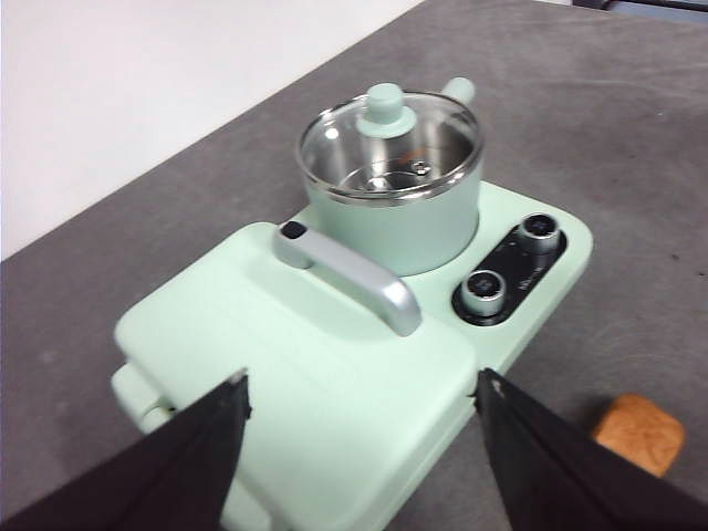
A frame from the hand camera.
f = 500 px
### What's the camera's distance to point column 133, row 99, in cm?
66.0 cm.

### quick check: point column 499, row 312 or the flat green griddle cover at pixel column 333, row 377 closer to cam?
The flat green griddle cover at pixel column 333, row 377.

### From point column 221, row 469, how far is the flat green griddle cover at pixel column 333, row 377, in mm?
235 mm.

